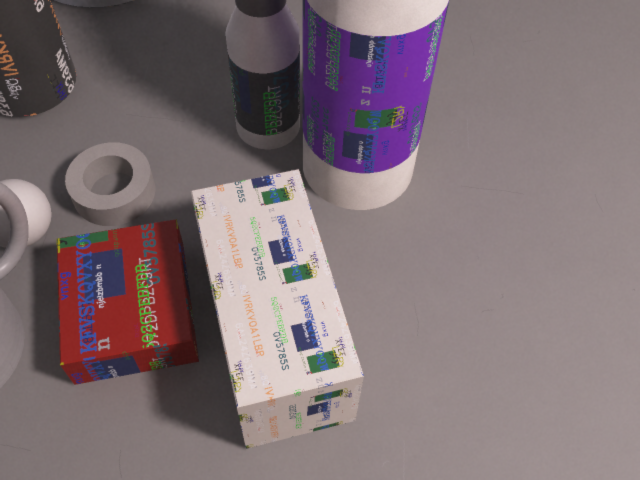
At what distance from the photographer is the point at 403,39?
36.2 centimetres

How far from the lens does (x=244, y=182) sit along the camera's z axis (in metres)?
0.410

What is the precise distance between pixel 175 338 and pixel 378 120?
0.539 ft

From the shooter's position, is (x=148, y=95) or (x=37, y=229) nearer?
(x=37, y=229)

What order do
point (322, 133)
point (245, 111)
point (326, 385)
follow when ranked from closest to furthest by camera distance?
point (326, 385) → point (322, 133) → point (245, 111)

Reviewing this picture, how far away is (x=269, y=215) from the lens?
399 millimetres

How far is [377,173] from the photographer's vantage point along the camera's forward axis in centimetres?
45.3

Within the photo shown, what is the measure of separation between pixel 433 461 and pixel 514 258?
0.143 metres

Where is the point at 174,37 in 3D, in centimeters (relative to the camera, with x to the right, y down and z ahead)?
(-11.2, -15.6, 56.7)

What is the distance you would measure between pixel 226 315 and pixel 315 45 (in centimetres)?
14.7

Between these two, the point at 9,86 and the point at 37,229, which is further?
the point at 9,86

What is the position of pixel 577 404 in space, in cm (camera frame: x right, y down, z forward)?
(14.6, 9.3, 41.7)

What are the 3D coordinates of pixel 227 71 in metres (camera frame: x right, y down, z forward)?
(-0.069, -0.126, 0.549)

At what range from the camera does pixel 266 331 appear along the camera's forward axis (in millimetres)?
363

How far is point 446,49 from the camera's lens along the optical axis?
22.27 inches

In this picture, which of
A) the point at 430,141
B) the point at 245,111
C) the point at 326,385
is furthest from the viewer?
the point at 430,141

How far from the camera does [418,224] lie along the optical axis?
48.0cm

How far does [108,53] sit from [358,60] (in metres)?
0.262

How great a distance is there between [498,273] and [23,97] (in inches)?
13.27

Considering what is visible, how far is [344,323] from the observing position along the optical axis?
0.366 meters

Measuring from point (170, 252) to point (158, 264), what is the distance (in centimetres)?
1.0

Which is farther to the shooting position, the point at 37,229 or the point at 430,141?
the point at 430,141

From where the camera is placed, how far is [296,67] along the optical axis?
46.2 cm
